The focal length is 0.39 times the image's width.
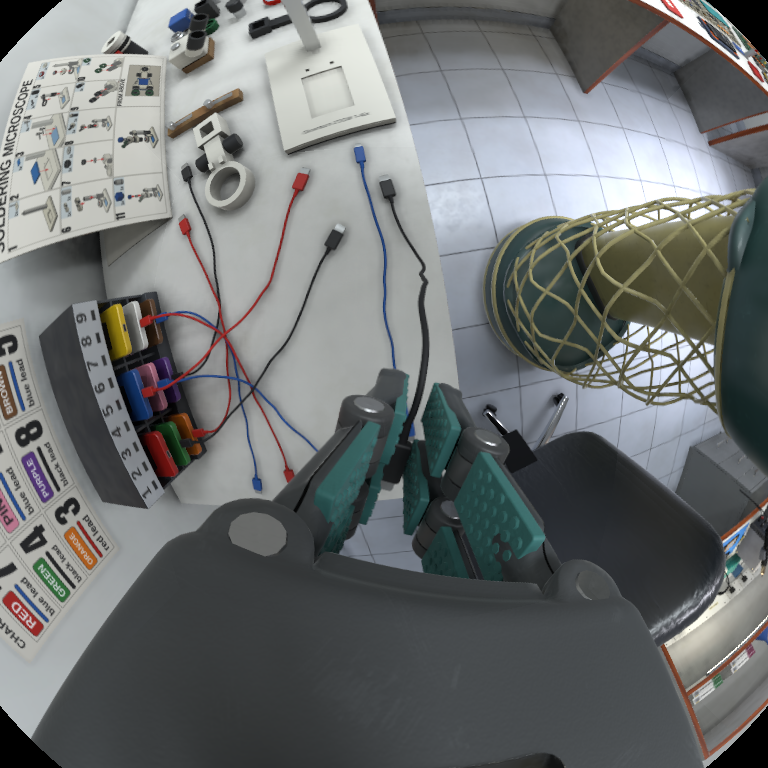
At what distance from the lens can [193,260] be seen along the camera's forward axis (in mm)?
363

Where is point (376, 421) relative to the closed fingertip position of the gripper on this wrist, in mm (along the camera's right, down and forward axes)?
(-11, -15, -46)

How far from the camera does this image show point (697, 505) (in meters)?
1.06

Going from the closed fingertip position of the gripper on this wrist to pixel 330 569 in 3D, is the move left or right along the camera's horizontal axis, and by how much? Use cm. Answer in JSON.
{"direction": "left", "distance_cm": 1.6}

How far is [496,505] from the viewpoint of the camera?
6.5 centimetres

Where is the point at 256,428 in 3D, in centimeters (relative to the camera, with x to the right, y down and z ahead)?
(-19.9, 7.0, 44.1)

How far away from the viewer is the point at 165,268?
0.37 m

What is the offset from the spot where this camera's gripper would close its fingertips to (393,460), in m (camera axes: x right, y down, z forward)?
(-0.004, 0.011, 0.015)

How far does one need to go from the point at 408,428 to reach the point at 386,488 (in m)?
0.04

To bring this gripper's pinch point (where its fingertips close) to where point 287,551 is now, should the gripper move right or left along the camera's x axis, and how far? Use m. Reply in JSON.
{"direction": "left", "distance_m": 0.022}

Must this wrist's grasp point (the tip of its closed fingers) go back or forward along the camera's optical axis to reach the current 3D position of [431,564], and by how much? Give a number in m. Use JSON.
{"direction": "back", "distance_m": 0.039}

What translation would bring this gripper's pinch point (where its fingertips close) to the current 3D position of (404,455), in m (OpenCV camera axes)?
(0.001, 0.009, 0.014)

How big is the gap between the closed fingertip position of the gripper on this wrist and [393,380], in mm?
29

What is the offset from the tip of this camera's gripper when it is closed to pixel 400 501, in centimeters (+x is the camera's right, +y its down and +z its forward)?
(7.0, 53.9, 124.9)

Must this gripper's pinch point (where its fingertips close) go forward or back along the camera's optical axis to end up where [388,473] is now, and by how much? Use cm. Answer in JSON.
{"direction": "forward", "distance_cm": 1.8}

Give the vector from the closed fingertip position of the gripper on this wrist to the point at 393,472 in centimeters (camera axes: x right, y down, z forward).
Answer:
(-0.4, 1.8, 1.8)

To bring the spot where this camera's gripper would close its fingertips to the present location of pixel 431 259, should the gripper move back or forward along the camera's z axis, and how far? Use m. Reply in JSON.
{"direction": "forward", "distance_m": 0.223}

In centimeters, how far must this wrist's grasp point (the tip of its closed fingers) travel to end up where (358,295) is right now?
28.2
